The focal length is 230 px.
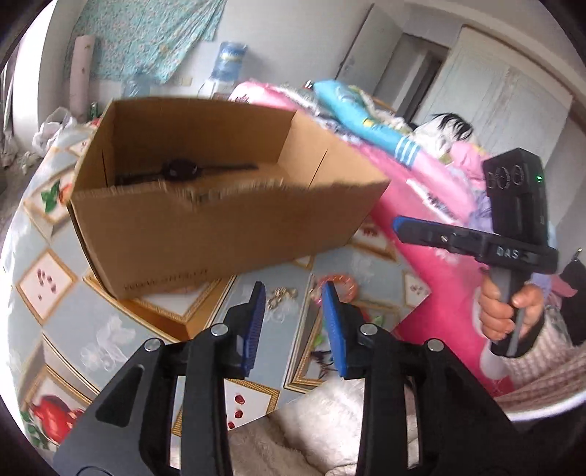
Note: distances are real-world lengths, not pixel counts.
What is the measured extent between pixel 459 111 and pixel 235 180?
9.152 ft

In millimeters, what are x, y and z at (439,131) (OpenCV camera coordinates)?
(956, -667, 1151)

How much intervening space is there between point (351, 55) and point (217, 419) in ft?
9.912

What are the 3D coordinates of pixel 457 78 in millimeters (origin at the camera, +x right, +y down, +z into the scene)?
(1930, -1828, 1650)

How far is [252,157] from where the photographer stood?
0.378 meters

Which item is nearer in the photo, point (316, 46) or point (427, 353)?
point (427, 353)

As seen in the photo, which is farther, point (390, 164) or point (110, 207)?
point (390, 164)

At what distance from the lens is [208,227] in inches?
5.69

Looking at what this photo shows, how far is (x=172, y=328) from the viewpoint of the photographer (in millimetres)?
154

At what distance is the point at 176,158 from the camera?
294mm

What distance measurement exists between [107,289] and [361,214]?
277 millimetres

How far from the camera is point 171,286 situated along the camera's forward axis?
172 mm

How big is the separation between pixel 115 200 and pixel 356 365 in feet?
0.433

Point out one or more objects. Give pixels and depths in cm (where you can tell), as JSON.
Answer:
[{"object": "open cardboard box", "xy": [220, 227], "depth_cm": 15.2}, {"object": "black wristwatch", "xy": [180, 170], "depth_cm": 27.6}, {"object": "water jug", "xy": [229, 60]}, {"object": "orange bracelet", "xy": [342, 283]}, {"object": "pink floral blanket", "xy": [432, 256], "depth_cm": 35.6}, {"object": "blue pillow", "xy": [366, 117], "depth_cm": 73.3}]

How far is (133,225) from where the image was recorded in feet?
0.352

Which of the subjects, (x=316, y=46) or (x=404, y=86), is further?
(x=404, y=86)

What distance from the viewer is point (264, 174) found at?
37.2cm

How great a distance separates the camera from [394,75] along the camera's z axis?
2512 millimetres
